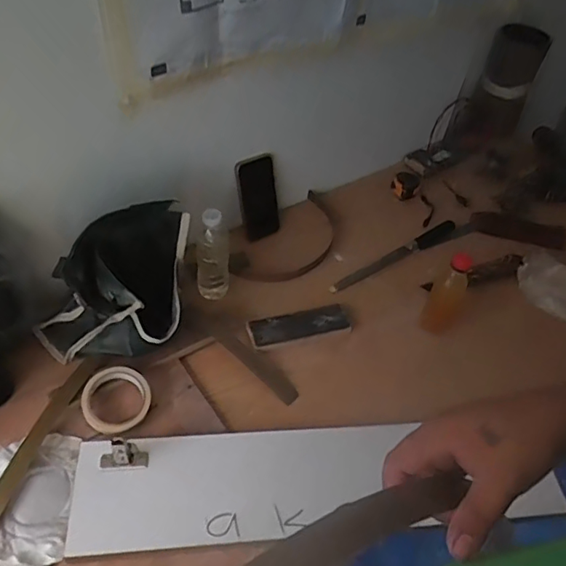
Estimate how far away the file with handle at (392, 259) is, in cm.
109.2
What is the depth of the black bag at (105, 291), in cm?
85.2
